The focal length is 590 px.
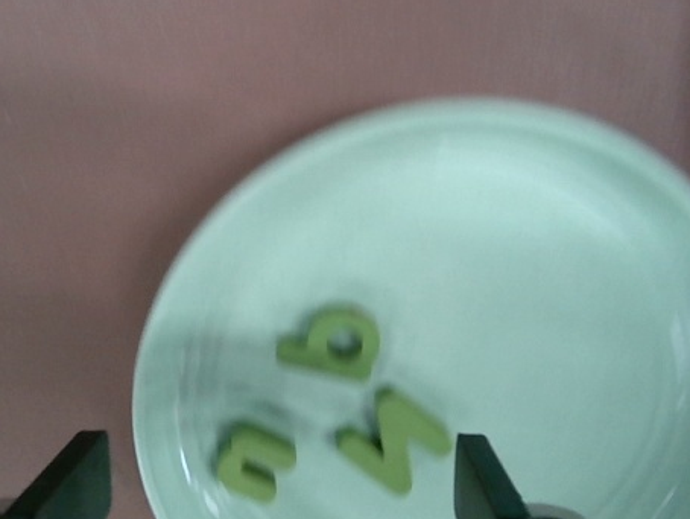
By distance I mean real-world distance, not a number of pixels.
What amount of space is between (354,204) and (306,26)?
57 millimetres

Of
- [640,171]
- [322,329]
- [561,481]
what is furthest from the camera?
[561,481]

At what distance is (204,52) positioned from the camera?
18.0 cm

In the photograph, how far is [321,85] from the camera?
0.185 metres

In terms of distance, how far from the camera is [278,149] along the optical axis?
18.9 centimetres

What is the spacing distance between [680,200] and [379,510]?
147 millimetres

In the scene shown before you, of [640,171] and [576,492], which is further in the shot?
[576,492]

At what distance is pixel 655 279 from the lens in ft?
0.647

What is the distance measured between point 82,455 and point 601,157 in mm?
157

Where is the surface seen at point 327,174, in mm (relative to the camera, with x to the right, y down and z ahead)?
(-5, -25, 175)

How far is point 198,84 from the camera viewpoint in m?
0.182

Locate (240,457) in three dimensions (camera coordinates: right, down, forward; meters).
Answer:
(-0.036, 0.068, 0.202)

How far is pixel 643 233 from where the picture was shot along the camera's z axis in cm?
19.0

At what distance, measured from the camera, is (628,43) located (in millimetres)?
187

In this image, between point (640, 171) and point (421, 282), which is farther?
point (421, 282)

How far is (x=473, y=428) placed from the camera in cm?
21.5

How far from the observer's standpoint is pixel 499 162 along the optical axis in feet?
0.601

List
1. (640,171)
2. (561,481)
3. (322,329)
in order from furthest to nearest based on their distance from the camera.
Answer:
(561,481)
(322,329)
(640,171)

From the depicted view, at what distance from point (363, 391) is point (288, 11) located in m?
0.128

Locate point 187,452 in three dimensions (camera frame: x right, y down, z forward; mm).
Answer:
(-53, 65, 198)

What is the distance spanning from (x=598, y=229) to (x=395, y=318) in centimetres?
7.2

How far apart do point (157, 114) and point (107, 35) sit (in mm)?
28
